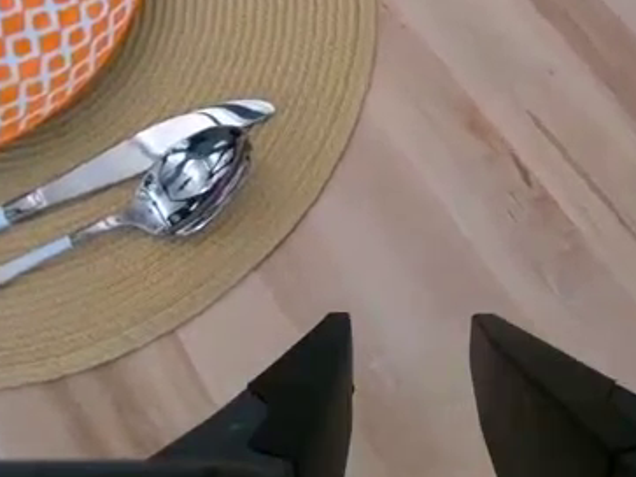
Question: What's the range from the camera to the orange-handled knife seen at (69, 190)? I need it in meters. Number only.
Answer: 0.269

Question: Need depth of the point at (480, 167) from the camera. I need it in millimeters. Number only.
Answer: 260

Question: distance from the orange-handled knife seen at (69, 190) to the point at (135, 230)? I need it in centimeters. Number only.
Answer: 3.6

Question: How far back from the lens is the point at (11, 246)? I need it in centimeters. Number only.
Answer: 26.7

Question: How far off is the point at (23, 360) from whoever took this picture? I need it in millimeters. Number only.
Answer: 254

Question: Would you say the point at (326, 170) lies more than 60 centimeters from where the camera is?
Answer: No.

